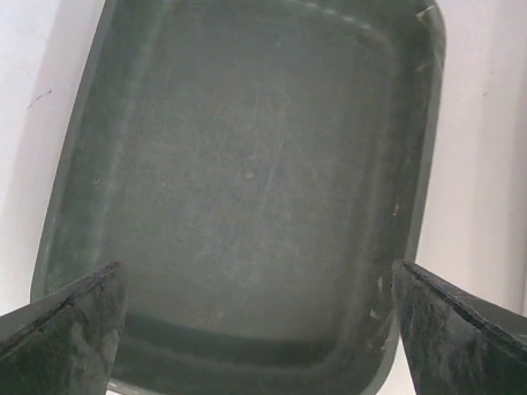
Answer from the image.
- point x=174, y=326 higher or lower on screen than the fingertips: lower
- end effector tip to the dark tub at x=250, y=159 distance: 24.0 centimeters
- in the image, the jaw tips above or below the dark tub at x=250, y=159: below
